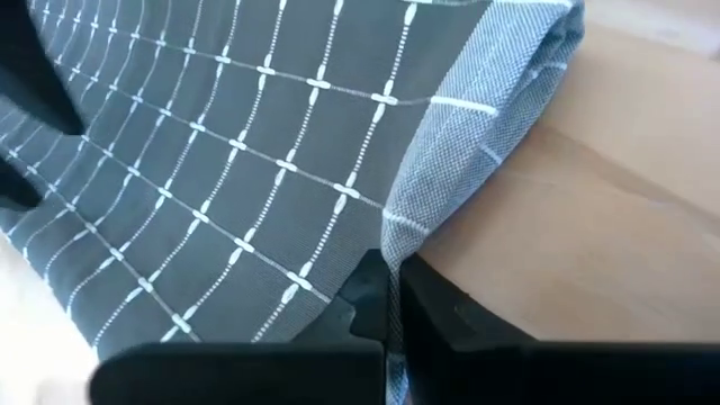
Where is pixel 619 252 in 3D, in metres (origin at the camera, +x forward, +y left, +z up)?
(0.092, -0.066, -0.012)

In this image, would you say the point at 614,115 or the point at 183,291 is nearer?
the point at 614,115

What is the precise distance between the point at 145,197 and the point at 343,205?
11.5 cm

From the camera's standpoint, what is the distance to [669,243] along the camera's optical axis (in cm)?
8.8

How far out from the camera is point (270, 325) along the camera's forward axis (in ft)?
0.426

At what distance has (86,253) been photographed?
0.182 meters

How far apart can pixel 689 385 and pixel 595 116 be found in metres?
0.089

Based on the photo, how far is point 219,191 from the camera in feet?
0.530

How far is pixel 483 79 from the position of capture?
93 millimetres

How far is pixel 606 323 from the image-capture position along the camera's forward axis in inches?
3.51

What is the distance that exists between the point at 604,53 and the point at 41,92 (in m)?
0.197

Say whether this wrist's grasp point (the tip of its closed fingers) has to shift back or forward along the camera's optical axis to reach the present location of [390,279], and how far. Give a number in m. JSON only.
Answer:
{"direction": "back", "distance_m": 0.025}

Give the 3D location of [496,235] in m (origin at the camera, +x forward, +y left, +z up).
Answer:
(0.106, -0.040, -0.009)

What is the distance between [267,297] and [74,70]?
24.0 centimetres

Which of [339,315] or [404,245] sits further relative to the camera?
[404,245]

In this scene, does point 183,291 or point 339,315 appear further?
point 183,291

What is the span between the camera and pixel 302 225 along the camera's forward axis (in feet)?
0.451

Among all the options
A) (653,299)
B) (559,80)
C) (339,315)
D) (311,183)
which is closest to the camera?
(339,315)

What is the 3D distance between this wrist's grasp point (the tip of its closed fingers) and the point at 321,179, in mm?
48

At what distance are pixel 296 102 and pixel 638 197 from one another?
0.401 ft

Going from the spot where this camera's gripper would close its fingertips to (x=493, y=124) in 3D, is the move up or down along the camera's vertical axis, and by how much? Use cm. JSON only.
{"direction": "up", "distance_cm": 3.9}

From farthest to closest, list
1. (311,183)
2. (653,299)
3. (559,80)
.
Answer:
(311,183) → (559,80) → (653,299)

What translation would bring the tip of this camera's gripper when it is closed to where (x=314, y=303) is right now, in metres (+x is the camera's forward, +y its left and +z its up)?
(0.016, 0.027, -0.016)

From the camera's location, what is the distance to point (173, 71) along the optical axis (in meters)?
0.198

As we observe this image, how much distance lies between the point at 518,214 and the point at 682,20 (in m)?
0.071

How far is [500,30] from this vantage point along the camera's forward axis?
93 mm

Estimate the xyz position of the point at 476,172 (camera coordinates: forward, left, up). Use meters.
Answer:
(0.102, -0.032, 0.009)
